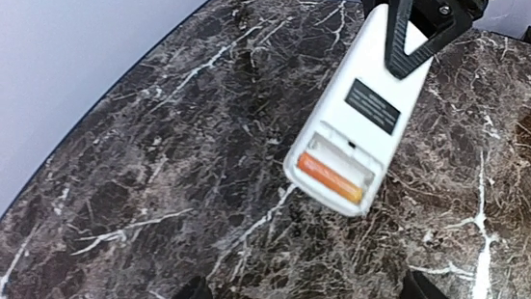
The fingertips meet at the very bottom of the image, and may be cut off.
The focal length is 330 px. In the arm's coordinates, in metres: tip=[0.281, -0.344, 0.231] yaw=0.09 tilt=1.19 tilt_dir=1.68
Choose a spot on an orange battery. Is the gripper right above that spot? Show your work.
Orange battery: at (309, 163)
Spot straight below the gripper: below the picture
Error right in the picture ≈ 0.001 m
Error up in the picture ≈ 0.075 m
Picture right, in the arm's axes = (cos(yaw), sin(yaw)) = (cos(0.09), sin(0.09)) = (0.996, 0.090)
Picture up, in the arm's axes = (-sin(yaw), cos(yaw)) = (-0.090, 0.996)
Move = error right * picture right + error up * picture up = 0.001 * (0.996, 0.090) + 0.075 * (-0.090, 0.996) = (-0.006, 0.075) m
Goal = tip + move = (0.281, -0.344) + (-0.006, 0.075) = (0.275, -0.269) m
Distance to move = sqrt((-0.006)^2 + 0.075^2) = 0.075 m
Lined up (within 0.02 m)? 0.075 >= 0.02, so no
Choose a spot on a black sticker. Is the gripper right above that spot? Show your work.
Black sticker: at (362, 97)
Spot straight below the gripper: below the picture
Error right in the picture ≈ 0.032 m
Error up in the picture ≈ 0.111 m
Picture right, in the arm's axes = (cos(yaw), sin(yaw)) = (cos(0.09), sin(0.09)) = (0.996, 0.090)
Picture up, in the arm's axes = (-sin(yaw), cos(yaw)) = (-0.090, 0.996)
Move = error right * picture right + error up * picture up = 0.032 * (0.996, 0.090) + 0.111 * (-0.090, 0.996) = (0.022, 0.113) m
Goal = tip + move = (0.281, -0.344) + (0.022, 0.113) = (0.303, -0.231) m
Distance to move = sqrt(0.022^2 + 0.113^2) = 0.115 m
Lined up (within 0.02 m)? 0.115 >= 0.02, so no
